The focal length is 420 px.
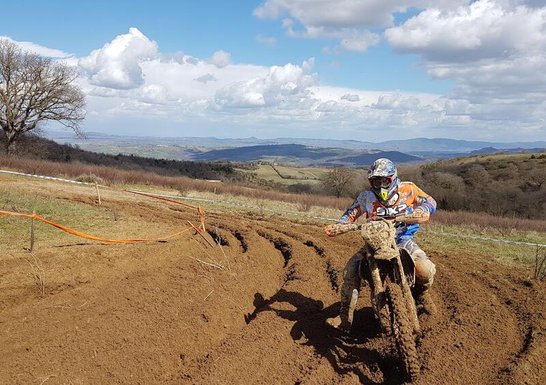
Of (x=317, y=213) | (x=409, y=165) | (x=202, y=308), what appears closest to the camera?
(x=202, y=308)

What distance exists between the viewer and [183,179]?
34188 millimetres

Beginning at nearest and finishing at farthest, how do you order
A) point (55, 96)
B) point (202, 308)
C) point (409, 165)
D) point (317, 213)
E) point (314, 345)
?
point (314, 345) → point (202, 308) → point (317, 213) → point (55, 96) → point (409, 165)

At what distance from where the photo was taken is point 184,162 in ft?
240

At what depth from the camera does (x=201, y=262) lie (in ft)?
27.5

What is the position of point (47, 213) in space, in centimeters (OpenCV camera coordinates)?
(-687, 63, 1293)

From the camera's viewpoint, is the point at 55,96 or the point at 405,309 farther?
the point at 55,96

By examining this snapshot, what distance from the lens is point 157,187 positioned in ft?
96.0

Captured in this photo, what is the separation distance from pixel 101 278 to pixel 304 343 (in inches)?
165

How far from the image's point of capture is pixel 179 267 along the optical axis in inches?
332

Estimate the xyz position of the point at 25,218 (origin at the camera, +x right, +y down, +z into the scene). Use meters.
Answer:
(-6.72, 0.70, 11.53)

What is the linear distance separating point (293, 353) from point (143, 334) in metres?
1.94

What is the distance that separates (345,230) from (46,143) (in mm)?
57942

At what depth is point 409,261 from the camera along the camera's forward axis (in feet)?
16.6

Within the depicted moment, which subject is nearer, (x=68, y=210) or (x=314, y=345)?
(x=314, y=345)

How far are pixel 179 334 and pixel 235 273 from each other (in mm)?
2688

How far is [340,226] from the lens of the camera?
4.91 metres

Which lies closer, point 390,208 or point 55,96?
point 390,208

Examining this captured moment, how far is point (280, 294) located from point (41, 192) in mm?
14226

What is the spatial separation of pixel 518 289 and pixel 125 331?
6.54 metres

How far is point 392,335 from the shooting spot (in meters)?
4.39

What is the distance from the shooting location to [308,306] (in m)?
6.58

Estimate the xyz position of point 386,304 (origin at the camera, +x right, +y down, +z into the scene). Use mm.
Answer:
(1243, 1228, 4641)
